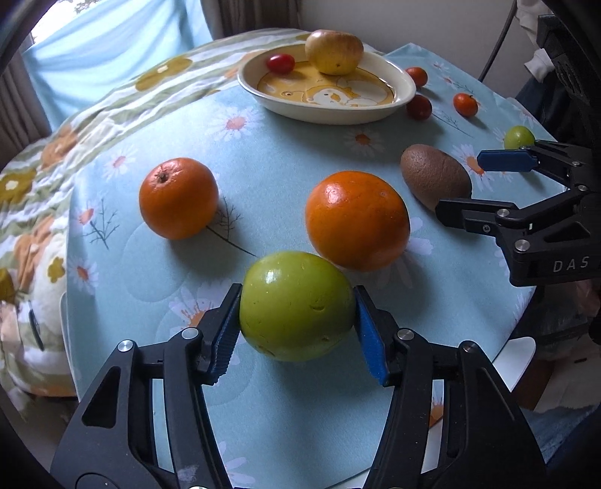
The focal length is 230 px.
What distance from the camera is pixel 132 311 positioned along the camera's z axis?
0.13 m

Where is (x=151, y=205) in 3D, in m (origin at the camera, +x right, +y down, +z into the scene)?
(-0.090, -0.015, 0.120)

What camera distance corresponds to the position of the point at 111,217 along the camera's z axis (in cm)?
16.3

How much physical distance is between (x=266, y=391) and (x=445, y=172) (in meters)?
0.18

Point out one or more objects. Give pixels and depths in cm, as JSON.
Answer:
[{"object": "big orange", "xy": [357, 220], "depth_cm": 10.3}]

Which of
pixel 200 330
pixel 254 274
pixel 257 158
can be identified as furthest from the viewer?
pixel 257 158

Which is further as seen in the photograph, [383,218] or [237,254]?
[237,254]

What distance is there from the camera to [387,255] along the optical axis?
0.358 ft

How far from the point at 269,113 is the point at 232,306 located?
0.647ft

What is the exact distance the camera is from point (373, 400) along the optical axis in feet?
0.34

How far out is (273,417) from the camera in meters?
0.10

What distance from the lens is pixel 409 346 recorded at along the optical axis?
0.212 ft

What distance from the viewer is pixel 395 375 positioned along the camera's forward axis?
0.06 metres

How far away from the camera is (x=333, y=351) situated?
11.9 centimetres

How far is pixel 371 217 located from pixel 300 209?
69mm

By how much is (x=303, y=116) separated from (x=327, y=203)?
0.372 ft

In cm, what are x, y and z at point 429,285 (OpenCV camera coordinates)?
(8.8, 3.7, 13.5)

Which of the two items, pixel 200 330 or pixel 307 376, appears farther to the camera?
pixel 307 376
